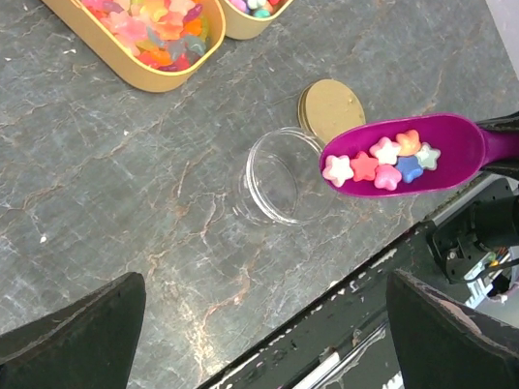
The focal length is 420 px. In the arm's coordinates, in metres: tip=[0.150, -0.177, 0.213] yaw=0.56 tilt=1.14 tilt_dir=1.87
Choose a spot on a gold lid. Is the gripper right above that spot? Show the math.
Gold lid: pixel (330, 107)
Spot straight below the gripper: (137, 298)
Error right in the picture: about 0.188 m
Error up in the picture: about 0.200 m
Picture right, in the arm's axes = (cos(yaw), sin(yaw)) = (cos(0.56), sin(0.56)) = (0.847, 0.531)
Picture up, in the arm's axes = (-sin(yaw), cos(yaw)) = (-0.531, 0.847)
Move = error right * picture right + error up * picture up = 0.188 * (0.847, 0.531) + 0.200 * (-0.531, 0.847) = (0.053, 0.269) m
Target = tip + move = (0.150, -0.177) + (0.053, 0.269) = (0.203, 0.092) m
Length of the move = sqrt(0.053^2 + 0.269^2) = 0.274 m
Lined up (within 0.02 m)? 0.274 >= 0.02, so no
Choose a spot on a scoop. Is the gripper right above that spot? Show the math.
Scoop: pixel (404, 154)
Spot straight below the gripper: (137, 298)
Error right in the picture: about 0.171 m
Error up in the picture: about 0.107 m
Picture right, in the arm's axes = (cos(yaw), sin(yaw)) = (cos(0.56), sin(0.56)) = (0.847, 0.531)
Picture up, in the arm's axes = (-sin(yaw), cos(yaw)) = (-0.531, 0.847)
Move = error right * picture right + error up * picture up = 0.171 * (0.847, 0.531) + 0.107 * (-0.531, 0.847) = (0.088, 0.181) m
Target = tip + move = (0.150, -0.177) + (0.088, 0.181) = (0.238, 0.004) m
Length of the move = sqrt(0.088^2 + 0.181^2) = 0.201 m
Lined up (within 0.02 m)? 0.201 >= 0.02, so no
